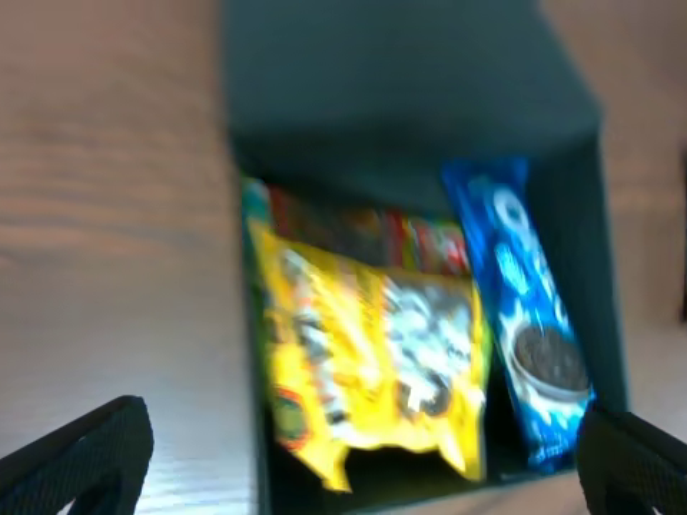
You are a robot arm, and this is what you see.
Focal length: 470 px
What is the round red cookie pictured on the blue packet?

The cookie is dark, not red.

How much distance separates the camera from the container @ (385, 72)? No need to be exact. Use a full sentence.

The estimated depth of the container @ (385, 72) from the camera is 24 centimeters.

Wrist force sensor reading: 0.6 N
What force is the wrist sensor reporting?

The wrist force sensor is reporting 0.6 N.

Give the 3D distance separating the container @ (385, 72) and the surface at (171, 452). No need to be exact. Use a full sentence.

From the container @ (385, 72) to the surface at (171, 452) it is 24 centimeters.

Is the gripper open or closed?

The gripper is open, with its two fingers spread wide apart.

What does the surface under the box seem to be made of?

Wood, or something wood-look.

